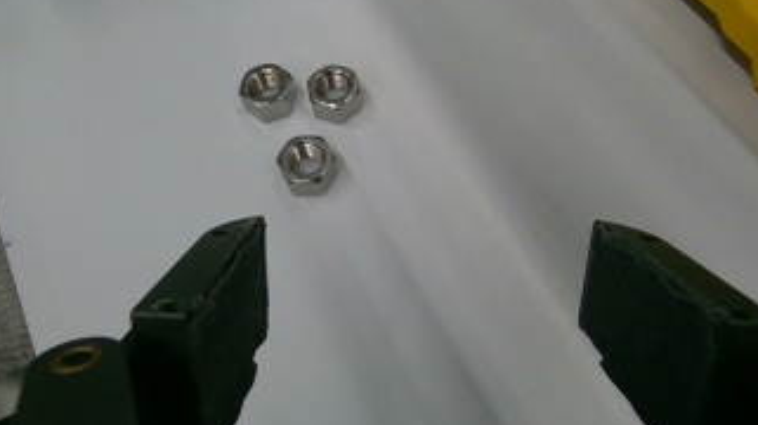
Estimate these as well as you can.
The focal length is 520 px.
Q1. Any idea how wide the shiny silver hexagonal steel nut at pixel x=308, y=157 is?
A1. 2.4 centimeters

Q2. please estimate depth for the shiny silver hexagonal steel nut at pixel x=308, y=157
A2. 21.2 centimeters

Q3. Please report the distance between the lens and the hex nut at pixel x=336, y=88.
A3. 22.7 centimeters

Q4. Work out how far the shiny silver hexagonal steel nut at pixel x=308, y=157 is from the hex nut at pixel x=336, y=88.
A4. 3.7 centimeters

